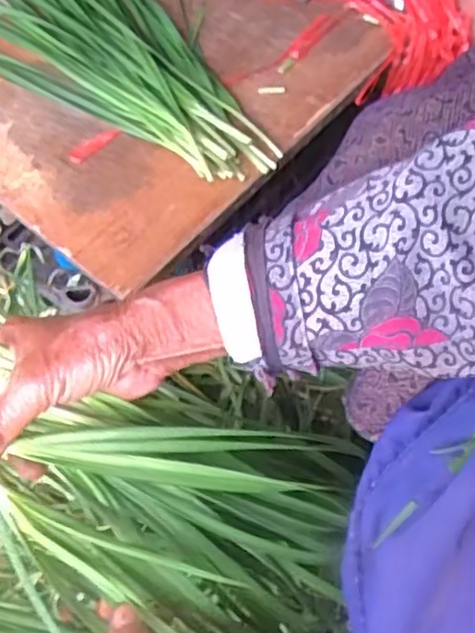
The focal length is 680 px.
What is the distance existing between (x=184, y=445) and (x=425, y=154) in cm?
21.7

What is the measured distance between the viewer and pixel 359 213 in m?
0.370

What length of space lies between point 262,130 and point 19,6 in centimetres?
31.1

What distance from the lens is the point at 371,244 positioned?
1.184ft

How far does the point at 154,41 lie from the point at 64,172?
17.5 centimetres

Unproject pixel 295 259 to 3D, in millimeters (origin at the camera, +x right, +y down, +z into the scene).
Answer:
(34, -32, 374)

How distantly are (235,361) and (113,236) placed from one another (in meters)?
0.308

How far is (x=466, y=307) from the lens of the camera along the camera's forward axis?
13.82 inches

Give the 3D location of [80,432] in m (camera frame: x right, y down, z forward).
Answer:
(-0.088, 0.067, 0.404)

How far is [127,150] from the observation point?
0.706m

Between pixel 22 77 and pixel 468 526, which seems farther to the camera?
pixel 22 77

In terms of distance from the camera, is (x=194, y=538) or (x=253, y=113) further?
(x=253, y=113)

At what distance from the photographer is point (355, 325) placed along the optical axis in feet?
1.212

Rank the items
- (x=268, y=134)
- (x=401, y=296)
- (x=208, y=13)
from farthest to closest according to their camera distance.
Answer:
(x=208, y=13) > (x=268, y=134) > (x=401, y=296)

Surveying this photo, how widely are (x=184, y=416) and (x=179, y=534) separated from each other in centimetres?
24.5

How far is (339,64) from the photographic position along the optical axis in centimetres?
73.9

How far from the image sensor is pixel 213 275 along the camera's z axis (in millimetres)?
388

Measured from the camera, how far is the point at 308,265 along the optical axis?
1.215ft

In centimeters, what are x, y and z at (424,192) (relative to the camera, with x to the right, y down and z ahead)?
(10.0, -6.6, 35.0)

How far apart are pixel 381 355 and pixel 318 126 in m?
0.390

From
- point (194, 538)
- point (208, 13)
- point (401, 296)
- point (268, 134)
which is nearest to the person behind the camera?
point (401, 296)

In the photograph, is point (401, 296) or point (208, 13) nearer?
point (401, 296)

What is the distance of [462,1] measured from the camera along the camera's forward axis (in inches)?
28.92
